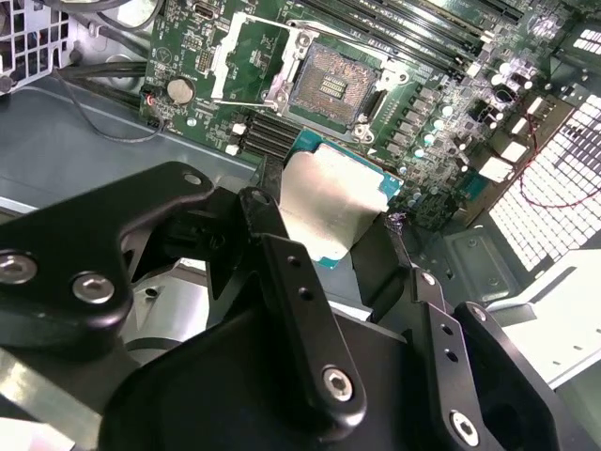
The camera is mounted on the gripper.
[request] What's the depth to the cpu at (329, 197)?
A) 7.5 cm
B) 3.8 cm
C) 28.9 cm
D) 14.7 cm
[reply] D
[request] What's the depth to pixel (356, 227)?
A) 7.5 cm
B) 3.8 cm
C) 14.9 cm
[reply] C
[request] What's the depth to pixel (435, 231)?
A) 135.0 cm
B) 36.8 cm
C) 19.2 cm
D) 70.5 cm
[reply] B
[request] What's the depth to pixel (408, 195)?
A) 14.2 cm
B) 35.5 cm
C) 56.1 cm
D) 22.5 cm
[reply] B
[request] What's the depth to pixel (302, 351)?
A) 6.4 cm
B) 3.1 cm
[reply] A
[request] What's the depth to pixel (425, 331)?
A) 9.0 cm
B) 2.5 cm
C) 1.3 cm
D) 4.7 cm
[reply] A
